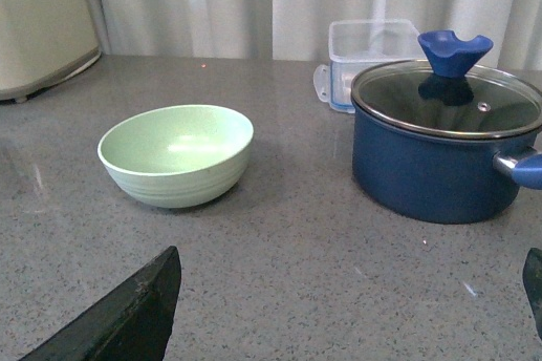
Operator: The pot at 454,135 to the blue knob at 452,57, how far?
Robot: Just about 0.071 m.
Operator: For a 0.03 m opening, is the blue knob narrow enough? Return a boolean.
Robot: False
